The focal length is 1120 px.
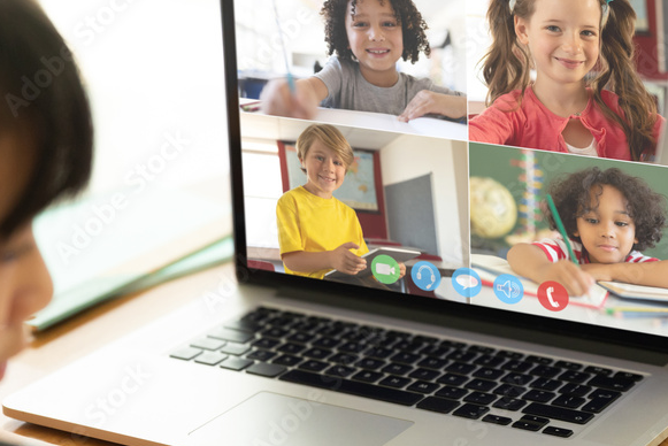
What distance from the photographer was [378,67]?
2.88ft

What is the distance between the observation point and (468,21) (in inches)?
32.7

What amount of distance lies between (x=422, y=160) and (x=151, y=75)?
1392 millimetres

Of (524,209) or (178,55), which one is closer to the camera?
(524,209)

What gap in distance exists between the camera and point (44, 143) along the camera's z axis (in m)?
0.55

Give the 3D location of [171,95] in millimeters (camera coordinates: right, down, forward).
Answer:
(-302, -237, 2109)

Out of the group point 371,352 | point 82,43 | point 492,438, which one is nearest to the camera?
point 492,438

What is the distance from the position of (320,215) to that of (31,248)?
0.37m

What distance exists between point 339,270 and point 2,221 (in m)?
0.43

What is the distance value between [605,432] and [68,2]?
2.98m

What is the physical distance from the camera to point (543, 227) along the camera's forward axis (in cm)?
83

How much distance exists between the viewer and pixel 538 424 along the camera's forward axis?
2.45 feet

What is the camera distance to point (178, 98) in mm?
2069

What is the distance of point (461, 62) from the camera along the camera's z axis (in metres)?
0.84

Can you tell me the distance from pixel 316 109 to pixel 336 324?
7.0 inches

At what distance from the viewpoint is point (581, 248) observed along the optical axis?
816 mm

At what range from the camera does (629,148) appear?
2.56ft

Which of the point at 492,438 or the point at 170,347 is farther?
the point at 170,347

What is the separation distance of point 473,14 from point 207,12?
1731mm

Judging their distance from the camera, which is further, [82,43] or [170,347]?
[82,43]

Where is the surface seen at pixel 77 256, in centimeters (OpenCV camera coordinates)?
(-26, 3, 114)

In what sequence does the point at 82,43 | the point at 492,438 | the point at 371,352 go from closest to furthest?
the point at 492,438, the point at 371,352, the point at 82,43

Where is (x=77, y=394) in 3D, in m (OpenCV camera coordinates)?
(-0.20, 0.13, 0.86)
